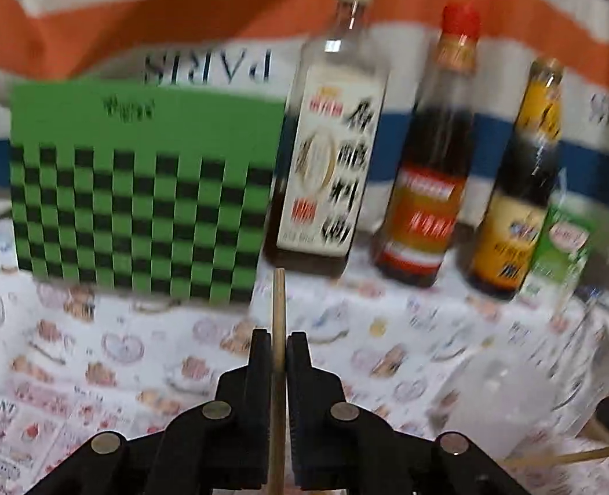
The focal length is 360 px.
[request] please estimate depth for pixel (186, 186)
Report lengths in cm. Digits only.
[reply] 19.1
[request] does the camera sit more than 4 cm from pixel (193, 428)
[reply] yes
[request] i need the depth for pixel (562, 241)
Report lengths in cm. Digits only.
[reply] 31.3
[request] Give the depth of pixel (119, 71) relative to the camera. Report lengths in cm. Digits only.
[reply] 25.7
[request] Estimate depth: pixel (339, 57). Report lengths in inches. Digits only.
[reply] 8.9
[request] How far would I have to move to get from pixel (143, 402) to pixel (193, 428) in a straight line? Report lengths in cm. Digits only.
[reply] 25.9
